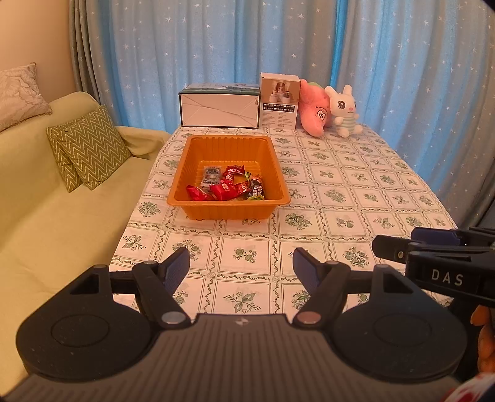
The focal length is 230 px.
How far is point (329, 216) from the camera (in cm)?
45.8
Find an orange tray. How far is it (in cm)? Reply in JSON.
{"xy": [251, 151], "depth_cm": 60.0}
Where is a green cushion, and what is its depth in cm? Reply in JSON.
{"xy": [93, 144], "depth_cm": 103.4}
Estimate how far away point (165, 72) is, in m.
1.081
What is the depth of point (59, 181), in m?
0.996
